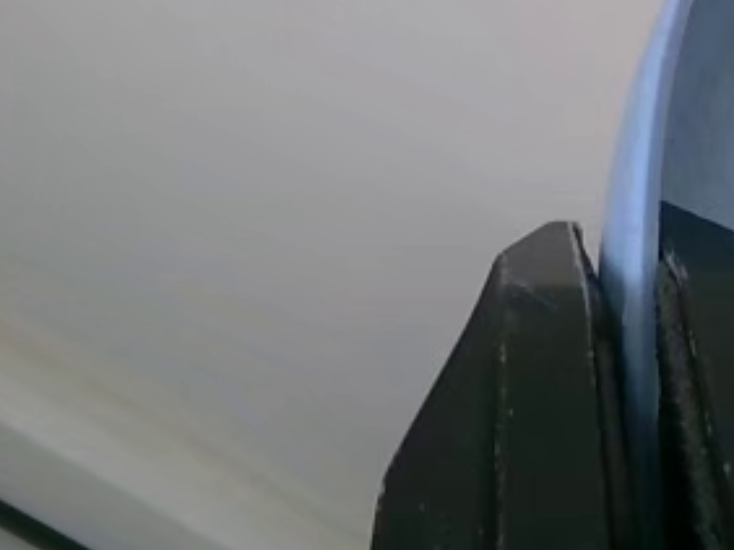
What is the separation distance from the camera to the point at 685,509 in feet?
0.208

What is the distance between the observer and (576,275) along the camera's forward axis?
7.6 centimetres

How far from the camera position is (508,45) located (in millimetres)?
808

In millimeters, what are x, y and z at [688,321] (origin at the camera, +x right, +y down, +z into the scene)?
(23, 3, 70)

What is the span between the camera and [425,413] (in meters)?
0.070

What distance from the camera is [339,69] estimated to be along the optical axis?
88.7 cm

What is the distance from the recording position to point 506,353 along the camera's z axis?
0.231 ft

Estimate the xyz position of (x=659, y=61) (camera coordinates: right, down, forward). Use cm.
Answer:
(2.5, -1.8, 8.5)

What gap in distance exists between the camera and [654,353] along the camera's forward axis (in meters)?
0.072

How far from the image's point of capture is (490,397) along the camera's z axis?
0.226 feet

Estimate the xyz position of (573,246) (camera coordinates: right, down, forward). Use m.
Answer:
(0.016, -0.002, 0.080)

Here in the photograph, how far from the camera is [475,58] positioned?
826mm
